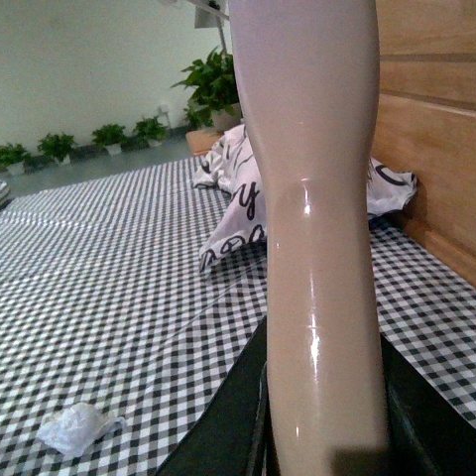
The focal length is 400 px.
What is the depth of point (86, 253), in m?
0.909
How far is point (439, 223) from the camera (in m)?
0.644
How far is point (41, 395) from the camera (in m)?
0.524
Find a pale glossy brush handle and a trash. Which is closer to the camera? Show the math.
Pale glossy brush handle: pixel (310, 198), depth ≈ 8.8 cm
Trash: pixel (75, 429), depth ≈ 43.4 cm
Compare the depths: 8.8 < 43.4
Answer: pale glossy brush handle
